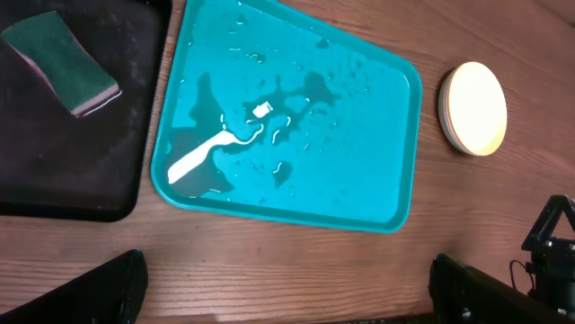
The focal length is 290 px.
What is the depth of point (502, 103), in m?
0.602
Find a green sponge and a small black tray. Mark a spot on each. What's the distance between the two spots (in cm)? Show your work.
Green sponge: at (62, 63), depth ≈ 29.1 cm
Small black tray: at (63, 170), depth ≈ 31.1 cm
Offset in the image plane ≈ 10.9 cm
Depth offset = 31.1 - 29.1 = 2.0 cm
Distance = √(offset in the image plane² + depth offset²) = √(10.9² + 2.0²) = 11.1 cm
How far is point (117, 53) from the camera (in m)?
0.337
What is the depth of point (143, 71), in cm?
34.8
